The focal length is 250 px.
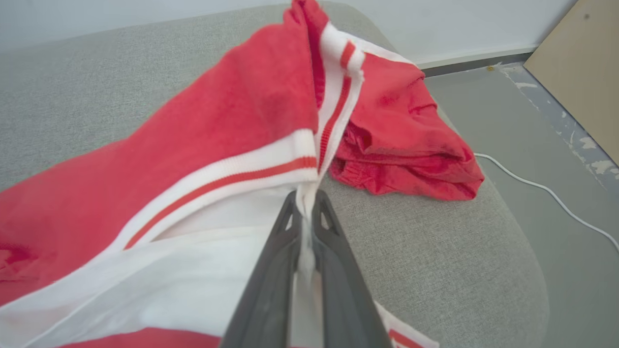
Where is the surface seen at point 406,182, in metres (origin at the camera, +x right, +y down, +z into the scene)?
(0.079, 0.007, 0.201)

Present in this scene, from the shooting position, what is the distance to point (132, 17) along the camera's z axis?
1.480 feet

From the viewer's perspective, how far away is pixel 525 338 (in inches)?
6.70

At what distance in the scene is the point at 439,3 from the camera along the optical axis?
2.020 ft

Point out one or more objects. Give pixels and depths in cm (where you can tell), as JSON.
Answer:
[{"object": "floor", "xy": [498, 116], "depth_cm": 75.3}, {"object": "white cable", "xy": [573, 215]}]

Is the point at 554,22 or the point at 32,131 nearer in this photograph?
the point at 32,131

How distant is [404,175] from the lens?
0.655ft

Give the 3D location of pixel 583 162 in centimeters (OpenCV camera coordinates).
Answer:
(78.2, -3.4, 66.9)

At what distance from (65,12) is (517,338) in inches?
28.49

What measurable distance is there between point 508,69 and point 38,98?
119.9 cm

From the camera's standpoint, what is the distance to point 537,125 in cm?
73.9

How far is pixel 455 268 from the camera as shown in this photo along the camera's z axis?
7.54 inches

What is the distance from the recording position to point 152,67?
0.895 ft

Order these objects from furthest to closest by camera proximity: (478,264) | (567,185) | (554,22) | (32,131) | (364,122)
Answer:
(554,22) > (567,185) > (32,131) > (478,264) > (364,122)

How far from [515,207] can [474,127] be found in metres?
0.257

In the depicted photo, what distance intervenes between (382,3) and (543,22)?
1.981 feet

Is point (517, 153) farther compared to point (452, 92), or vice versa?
point (452, 92)

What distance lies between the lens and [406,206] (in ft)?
0.697
